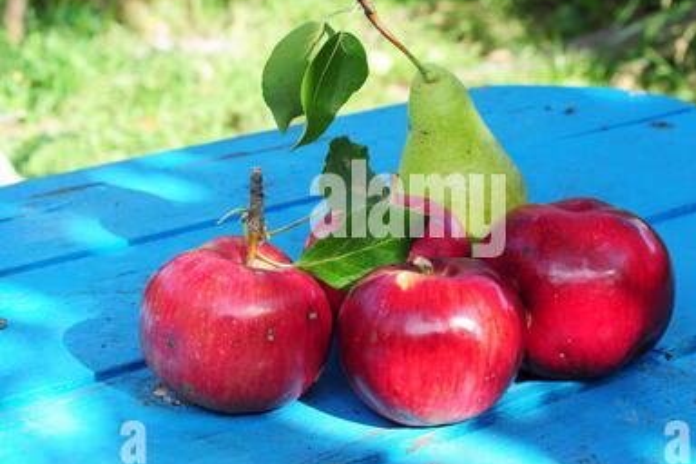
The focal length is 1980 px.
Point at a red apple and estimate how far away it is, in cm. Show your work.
Position in the image: (234, 327)
Edges: (142, 305), (327, 348)
Size in pixels = √((327 - 142)² + (348 - 305)²) = 190 px
Real size ≈ 7.5 cm
Distance from the camera = focal length × real size / size in pixels = 1980 × 7.5 / 190 = 78.2 cm
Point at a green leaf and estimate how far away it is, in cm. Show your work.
Position in the image: (330, 82)
Edges: (301, 145), (352, 35)
Size in pixels = √((352 - 301)² + (145 - 35)²) = 121 px
Real size ≈ 5.0 cm
Distance from the camera = focal length × real size / size in pixels = 1980 × 5.0 / 121 = 81.8 cm
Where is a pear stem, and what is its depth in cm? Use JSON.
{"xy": [383, 29], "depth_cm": 79.5}
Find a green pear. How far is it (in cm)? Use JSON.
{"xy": [450, 144], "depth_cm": 89.0}
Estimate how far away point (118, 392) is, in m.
0.82
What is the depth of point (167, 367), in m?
0.79
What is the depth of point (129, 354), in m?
0.85
